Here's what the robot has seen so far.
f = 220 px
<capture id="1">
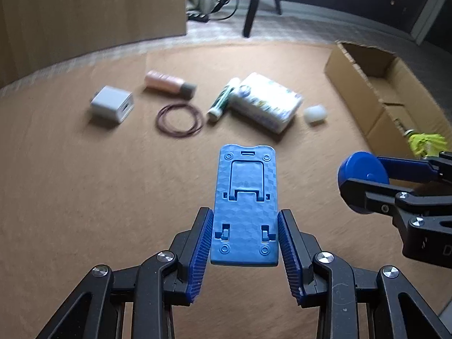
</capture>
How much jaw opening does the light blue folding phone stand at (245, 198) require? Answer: 3.6 cm
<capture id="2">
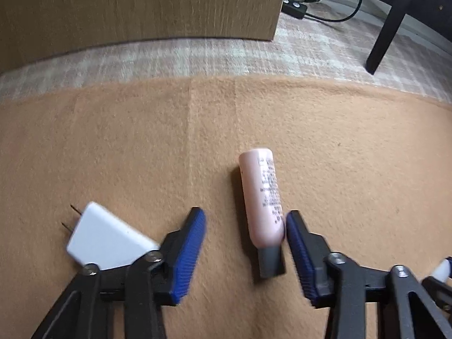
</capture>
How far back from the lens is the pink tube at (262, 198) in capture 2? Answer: 11.6 cm
